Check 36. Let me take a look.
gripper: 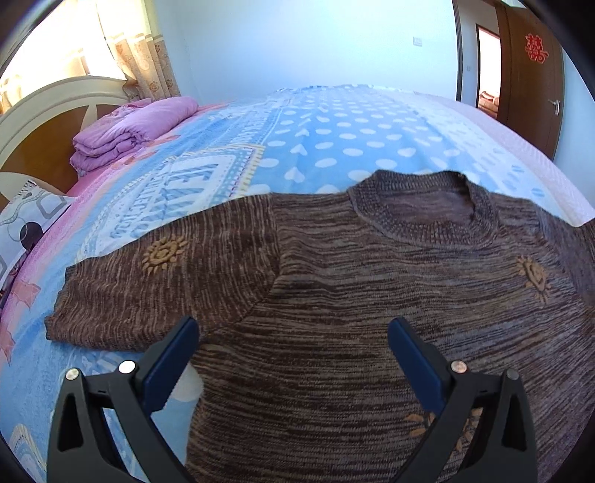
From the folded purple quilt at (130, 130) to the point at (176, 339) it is 86.4 cm.
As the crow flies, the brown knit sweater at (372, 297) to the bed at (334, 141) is 30.4 cm.
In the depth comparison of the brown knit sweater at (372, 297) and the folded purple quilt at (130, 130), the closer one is the brown knit sweater.
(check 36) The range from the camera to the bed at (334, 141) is 35.6 cm.
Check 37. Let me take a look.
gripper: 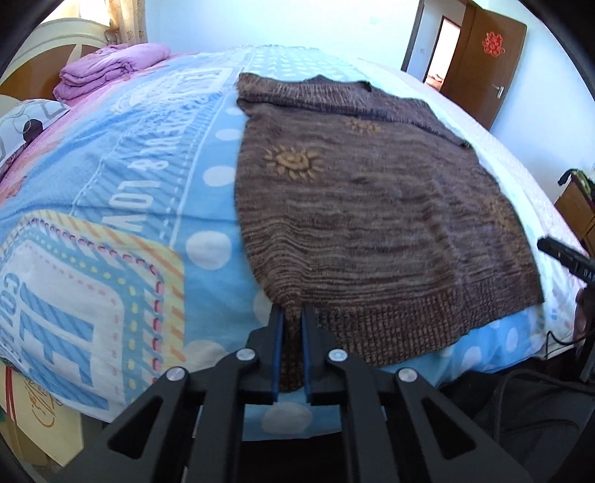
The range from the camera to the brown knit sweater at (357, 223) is 16.6 cm.
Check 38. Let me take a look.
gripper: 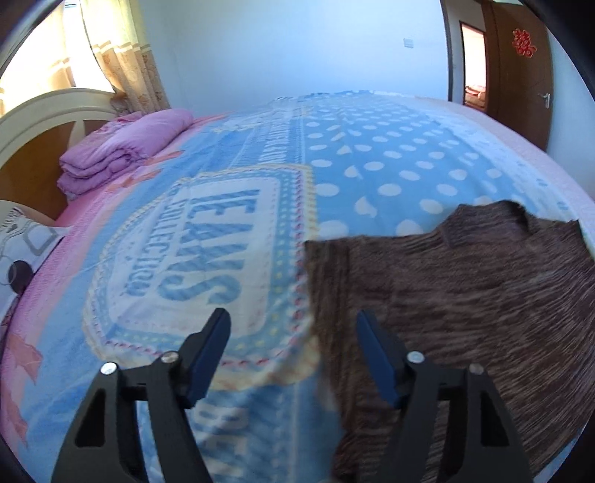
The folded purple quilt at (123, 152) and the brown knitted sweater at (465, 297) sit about 85.6 cm from each other.
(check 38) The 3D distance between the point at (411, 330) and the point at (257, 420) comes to 11.5 cm.
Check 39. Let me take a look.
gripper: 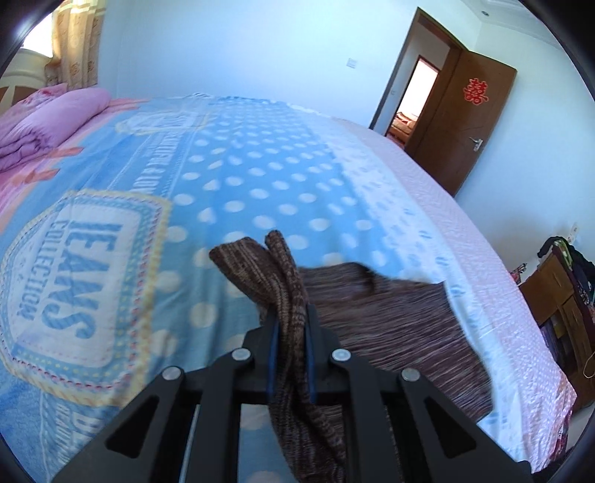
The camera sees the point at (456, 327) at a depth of 28.1 cm.
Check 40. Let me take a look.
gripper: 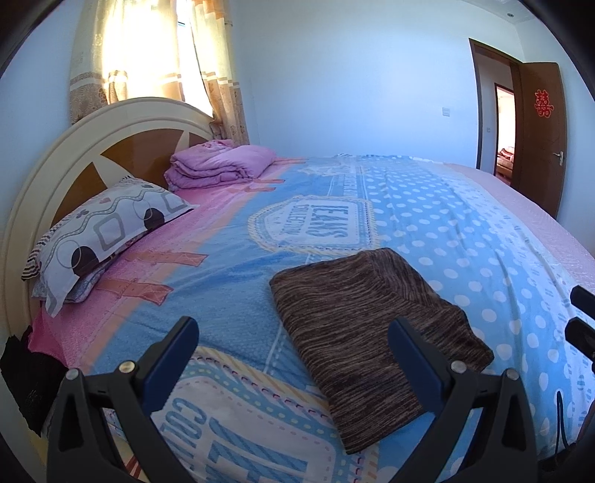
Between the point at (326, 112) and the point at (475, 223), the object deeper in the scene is the point at (326, 112).
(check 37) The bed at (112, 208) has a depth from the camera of 14.6 cm.
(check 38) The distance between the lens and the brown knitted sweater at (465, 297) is 14.1 cm.
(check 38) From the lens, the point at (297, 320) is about 15.8 cm away.
